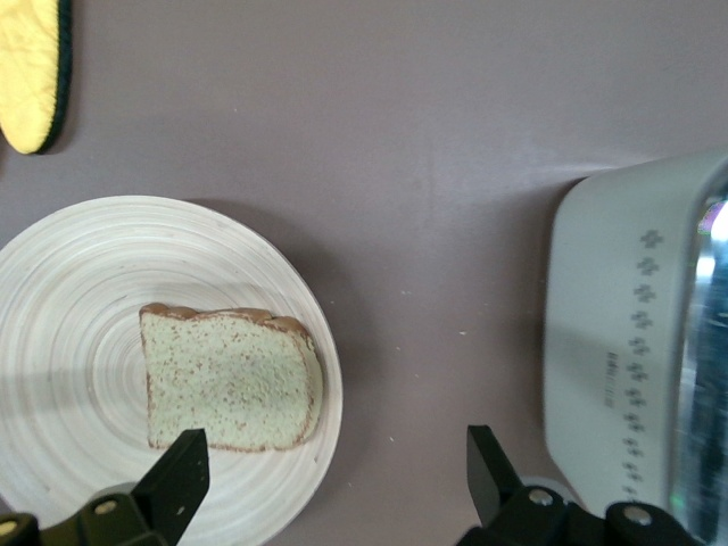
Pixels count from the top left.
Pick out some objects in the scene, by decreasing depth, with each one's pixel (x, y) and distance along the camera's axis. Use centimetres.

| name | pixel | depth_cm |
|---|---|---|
| white round plate | [74, 284] | 34.8 |
| yellow oven mitt | [35, 36] | 33.6 |
| bread slice | [253, 379] | 33.3 |
| white toaster | [636, 350] | 21.4 |

